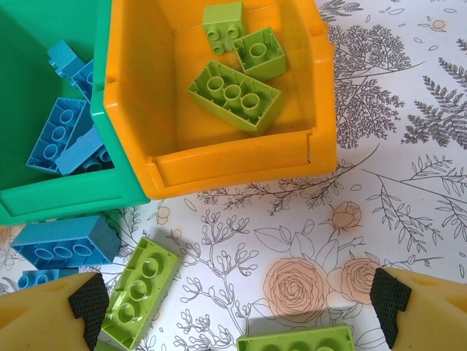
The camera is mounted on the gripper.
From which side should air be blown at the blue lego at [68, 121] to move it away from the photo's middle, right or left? right
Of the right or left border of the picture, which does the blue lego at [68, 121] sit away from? right
